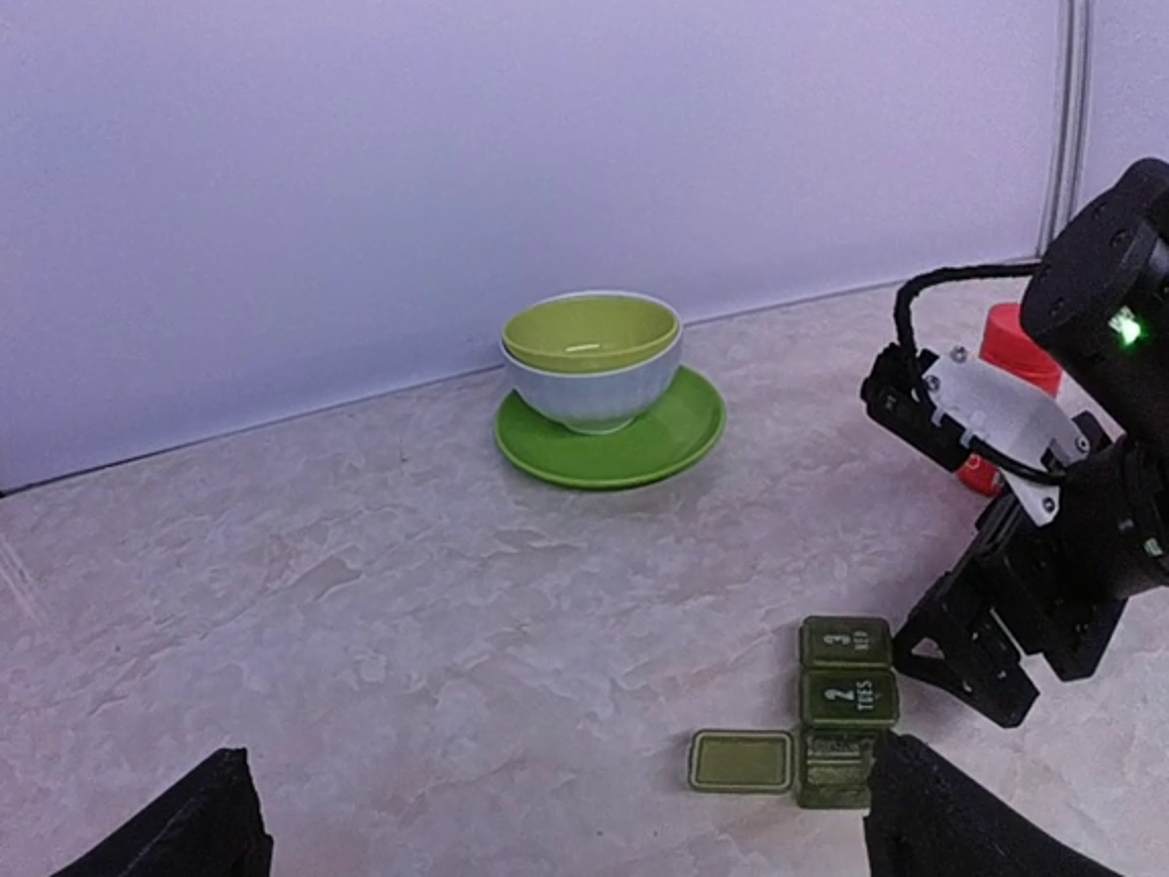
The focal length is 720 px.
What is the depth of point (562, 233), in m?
0.565
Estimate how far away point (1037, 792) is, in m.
0.228
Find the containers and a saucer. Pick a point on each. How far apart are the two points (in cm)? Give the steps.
Containers: at (845, 704), depth ≈ 25.8 cm
Saucer: at (611, 441), depth ≈ 46.2 cm
Gap in the image plane ≈ 13.1 cm
Depth gap = 46.2 − 25.8 = 20.4 cm
Distance = √(gap in the image plane² + depth gap²) = √(13.1² + 20.4²) = 24.2 cm
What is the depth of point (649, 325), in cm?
48.1
